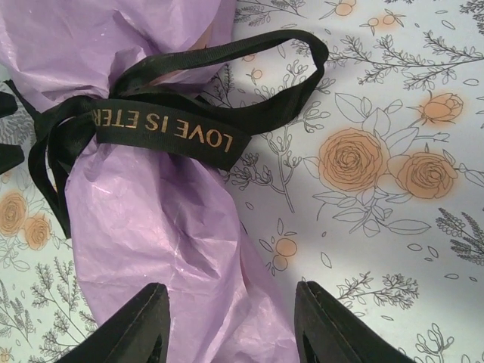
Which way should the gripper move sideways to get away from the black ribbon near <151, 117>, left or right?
right

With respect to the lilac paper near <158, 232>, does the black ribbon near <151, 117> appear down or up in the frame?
up

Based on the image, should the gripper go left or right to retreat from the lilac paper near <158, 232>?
right

